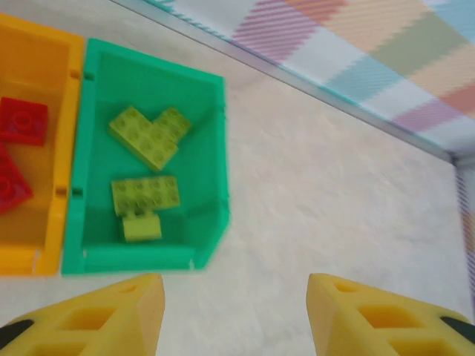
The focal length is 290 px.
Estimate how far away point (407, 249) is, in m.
0.483
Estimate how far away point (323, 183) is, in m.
0.423
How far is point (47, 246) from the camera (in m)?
0.200
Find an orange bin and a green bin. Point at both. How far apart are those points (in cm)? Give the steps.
Orange bin: pixel (53, 222), depth: about 18.9 cm
Green bin: pixel (148, 258), depth: about 24.3 cm
Difference in the image plane: about 6.1 cm
Depth difference = 24.3 - 18.9 = 5.4 cm
Distance = sqrt(difference in the image plane^2 + depth difference^2) = sqrt(6.1^2 + 5.4^2) = 8.1 cm
